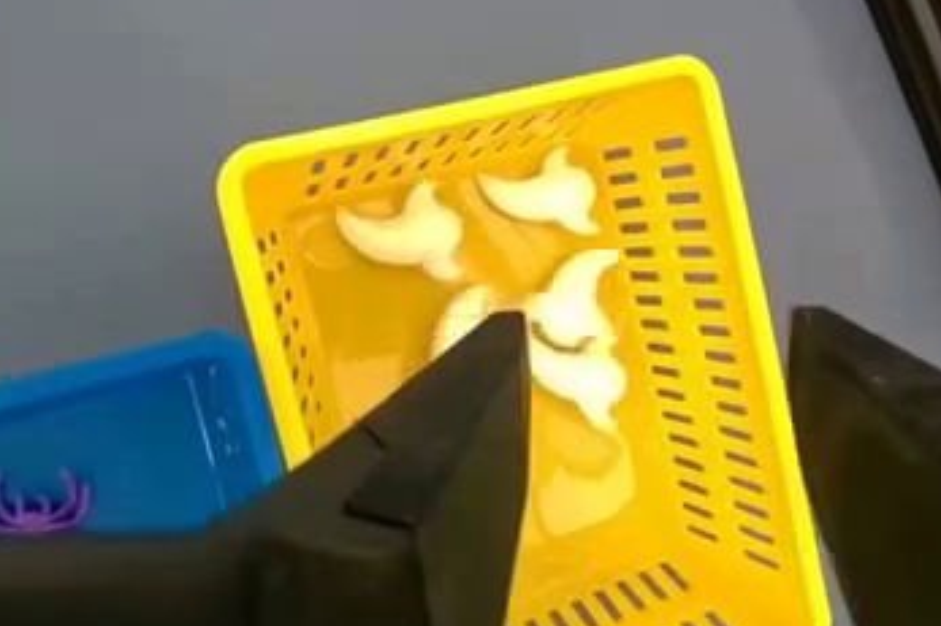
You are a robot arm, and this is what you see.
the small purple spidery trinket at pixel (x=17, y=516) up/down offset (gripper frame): 3.2 in down.
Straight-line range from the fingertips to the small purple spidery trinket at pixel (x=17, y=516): 6.9 in.
